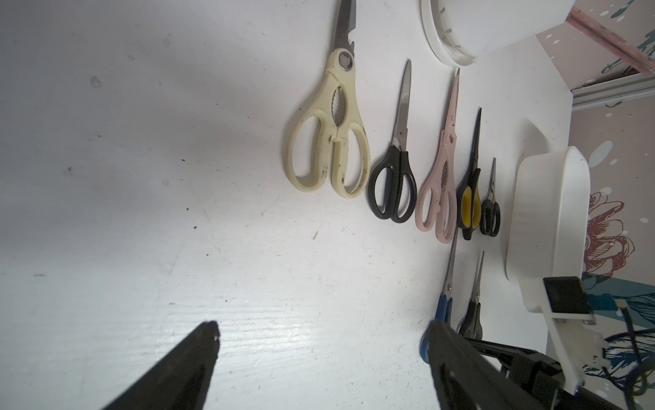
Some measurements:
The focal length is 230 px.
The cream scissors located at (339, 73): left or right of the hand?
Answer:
Right
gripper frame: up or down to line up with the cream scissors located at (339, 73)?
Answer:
Up
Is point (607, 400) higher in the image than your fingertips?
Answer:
No
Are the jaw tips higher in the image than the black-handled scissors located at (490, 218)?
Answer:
No
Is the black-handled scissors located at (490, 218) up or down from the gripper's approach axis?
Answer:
Down
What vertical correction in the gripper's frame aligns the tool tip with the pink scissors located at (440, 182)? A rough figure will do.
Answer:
Down by 2 cm
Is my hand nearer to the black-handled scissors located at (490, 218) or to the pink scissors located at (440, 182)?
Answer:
The pink scissors
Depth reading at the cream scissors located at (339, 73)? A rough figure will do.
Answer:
Approximately 20 cm
